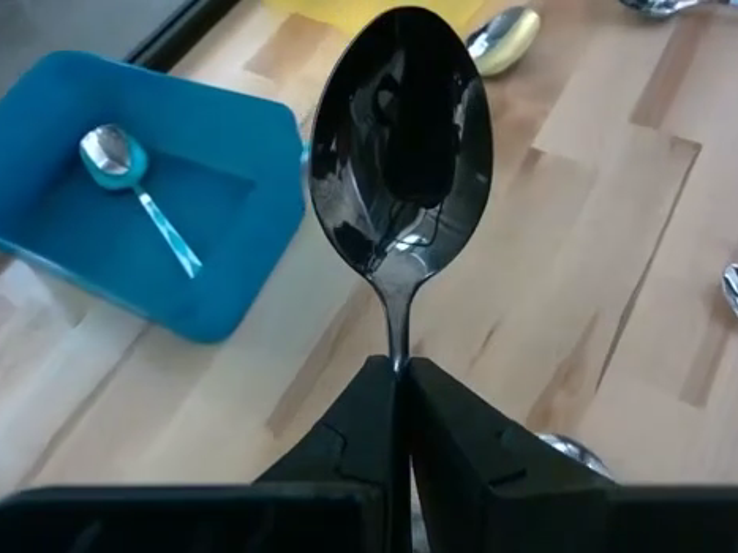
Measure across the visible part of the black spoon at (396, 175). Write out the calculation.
True span ≈ 3.9 cm
Endpoints: (312, 133), (479, 217)
Apparent span = sqrt((479 - 312)^2 + (217 - 133)^2) = 187 px
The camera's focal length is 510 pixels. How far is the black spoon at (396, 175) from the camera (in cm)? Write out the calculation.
Depth = focal length * true span / apparent span = 510 * 3.9 / 187 = 10.6 cm
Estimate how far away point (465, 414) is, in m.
0.077
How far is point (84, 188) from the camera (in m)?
0.341
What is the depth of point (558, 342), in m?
0.254
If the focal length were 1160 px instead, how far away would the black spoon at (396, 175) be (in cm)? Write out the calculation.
Depth = focal length * true span / apparent span = 1160 * 3.9 / 187 = 24.2 cm
